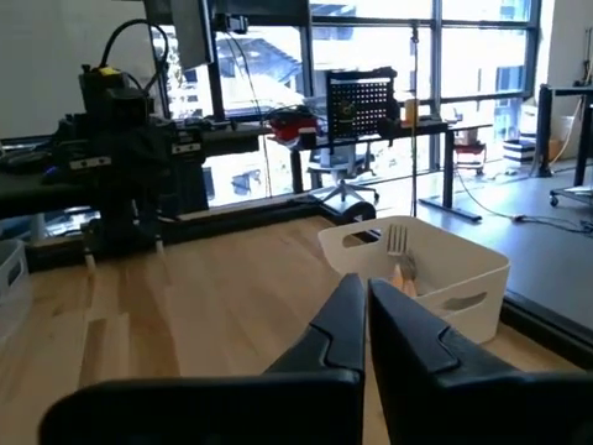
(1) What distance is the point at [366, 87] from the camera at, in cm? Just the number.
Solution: 249.3
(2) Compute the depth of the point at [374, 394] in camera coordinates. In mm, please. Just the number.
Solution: 336
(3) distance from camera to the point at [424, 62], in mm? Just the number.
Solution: 4350
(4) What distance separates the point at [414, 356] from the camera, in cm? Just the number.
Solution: 6.3
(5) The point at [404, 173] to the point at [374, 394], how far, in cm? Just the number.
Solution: 380.2
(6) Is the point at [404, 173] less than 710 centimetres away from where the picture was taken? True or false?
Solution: True
